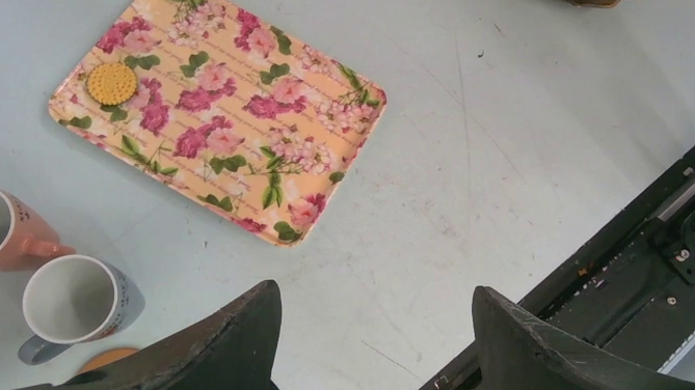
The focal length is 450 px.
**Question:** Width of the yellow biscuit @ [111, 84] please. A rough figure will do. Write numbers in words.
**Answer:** five centimetres

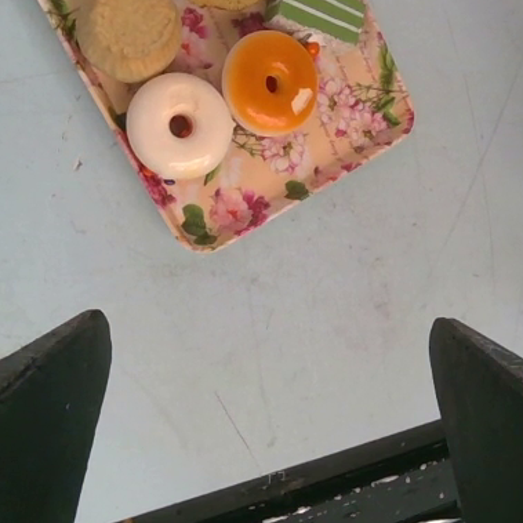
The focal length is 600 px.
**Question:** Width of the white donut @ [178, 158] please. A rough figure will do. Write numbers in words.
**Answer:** seven centimetres

